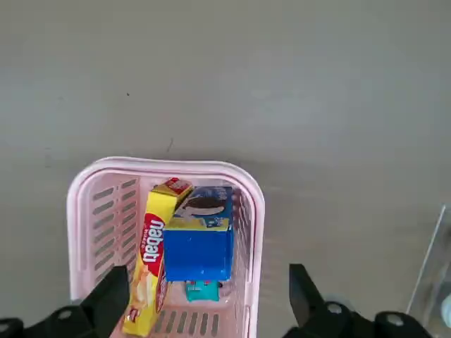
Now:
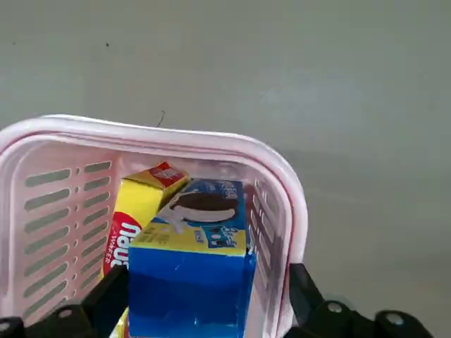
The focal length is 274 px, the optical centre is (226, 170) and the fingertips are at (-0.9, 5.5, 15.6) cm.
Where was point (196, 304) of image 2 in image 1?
[201, 258]
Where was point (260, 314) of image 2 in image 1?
[244, 271]
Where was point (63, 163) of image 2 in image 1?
[110, 184]
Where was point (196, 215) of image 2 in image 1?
[199, 211]
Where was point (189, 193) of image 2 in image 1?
[194, 197]
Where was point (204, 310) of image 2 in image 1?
[205, 262]
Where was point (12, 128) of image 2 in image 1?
[88, 169]
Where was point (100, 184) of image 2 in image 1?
[130, 195]
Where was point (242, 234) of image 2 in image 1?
[227, 220]
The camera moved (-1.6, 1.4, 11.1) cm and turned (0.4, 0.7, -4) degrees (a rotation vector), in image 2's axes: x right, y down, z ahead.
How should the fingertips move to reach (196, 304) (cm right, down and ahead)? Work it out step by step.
Same point in image 1: (201, 258)
Lens distortion: small
Without the rotation = (201, 258) rotated by (-0.4, -0.7, 4) degrees = (191, 258)
Shift in y = 258 - 304 = -46 px
Pixels from centre = 258 - 170 = 88 px
Depth = (focal length * move down - pixels from centre * move ahead) / shift = (274 * 1.4 - 88 * 11.1) / (-46) = (383.6 - 976.8) / (-46) = -593.2 / (-46) = 12.9 cm
Right of the camera = (x - centre x) * depth / focal length = (196 - 226) * 12.9 / 274 = -1.4 cm
Down from the camera = (y - centre y) * depth / focal length = (304 - 170) * 12.9 / 274 = 6.3 cm
Offset = (right, down, depth) - fingertips = (-1.4, 6.3, 12.9) - (-0.9, 5.5, 15.6) = (-0.5, 0.8, -2.7) cm
Is that point where the fingertips would close? maybe
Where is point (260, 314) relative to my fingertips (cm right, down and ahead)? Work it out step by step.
Same point in image 1: (244, 271)
Lens distortion: small
Without the rotation = (244, 271) rotated by (-0.4, -0.7, 4) degrees = (234, 274)
Shift in y = 274 - 314 = -40 px
Pixels from centre = 274 - 170 = 104 px
Depth = (focal length * move down - pixels from centre * move ahead) / shift = (274 * 1.4 - 104 * 11.1) / (-40) = (383.6 - 1154.4) / (-40) = -770.8 / (-40) = 19.3 cm
Right of the camera: about 2.4 cm
Down from the camera: about 10.3 cm
Offset = (right, down, depth) - fingertips = (2.4, 10.3, 19.3) - (-0.9, 5.5, 15.6) = (3.3, 4.8, 3.7) cm
Is that point where the fingertips would close? no
